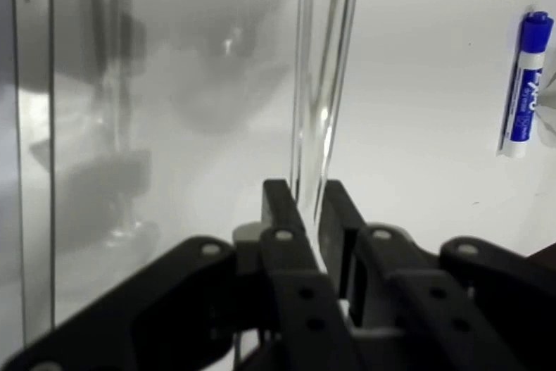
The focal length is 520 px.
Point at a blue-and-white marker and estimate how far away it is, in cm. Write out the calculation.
Position in the image: (524, 86)
Edge pixels: (510, 155), (539, 10)
Span in pixels = √((539 − 510)² + (155 − 10)²) = 148 px
Physical span ≈ 11.8 cm
Depth = focal length × physical span / span in pixels = 520 × 11.8 / 148 = 41.5 cm
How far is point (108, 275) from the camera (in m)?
0.25
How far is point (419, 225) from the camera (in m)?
0.41
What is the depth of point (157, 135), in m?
0.23
